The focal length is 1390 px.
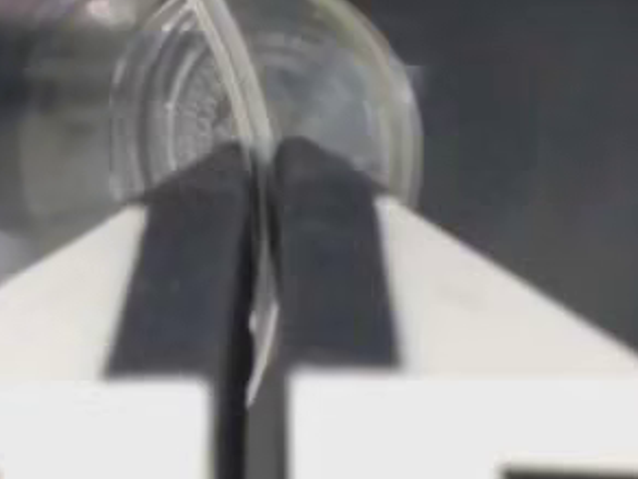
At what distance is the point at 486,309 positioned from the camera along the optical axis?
82 millimetres

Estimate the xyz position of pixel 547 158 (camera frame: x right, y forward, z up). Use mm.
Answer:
(36, 224, 13)

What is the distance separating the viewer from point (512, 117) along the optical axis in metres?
0.227

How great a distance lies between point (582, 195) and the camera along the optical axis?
221 mm

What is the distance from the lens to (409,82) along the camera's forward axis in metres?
0.236

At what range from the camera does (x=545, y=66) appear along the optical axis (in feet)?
0.730

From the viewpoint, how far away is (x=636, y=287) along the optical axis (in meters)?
0.217

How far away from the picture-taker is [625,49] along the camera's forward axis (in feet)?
0.704

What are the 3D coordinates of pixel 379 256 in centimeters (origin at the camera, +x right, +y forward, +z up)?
(0.4, 9.0, -0.1)

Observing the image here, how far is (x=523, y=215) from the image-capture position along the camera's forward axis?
0.745 feet

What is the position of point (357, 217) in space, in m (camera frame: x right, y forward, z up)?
(0.003, 0.098, 0.002)

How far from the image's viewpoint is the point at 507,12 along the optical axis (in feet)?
0.740

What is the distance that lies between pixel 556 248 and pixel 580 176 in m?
0.012
